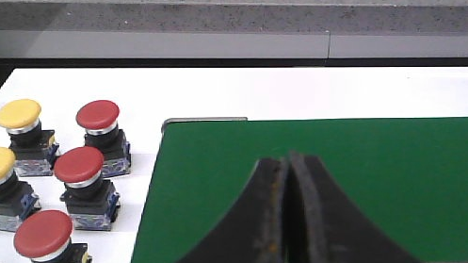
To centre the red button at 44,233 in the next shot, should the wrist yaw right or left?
Left.

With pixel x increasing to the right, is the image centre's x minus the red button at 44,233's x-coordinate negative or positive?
Positive.

